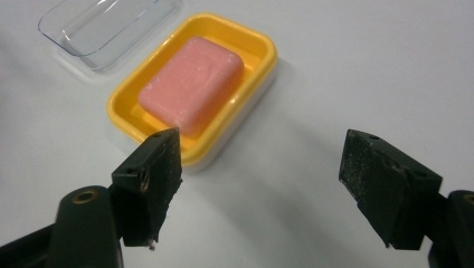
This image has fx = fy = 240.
- Any idea how wide the pink soap bar is (m)? No need to be exact.
= 0.08
- Depth to the yellow dish, please. [m] No need to be exact.
= 0.21
- How far apart are the yellow dish at (243, 40) and the pink soap bar at (191, 86) in real space, point to point (m)? No need to be exact.
= 0.07
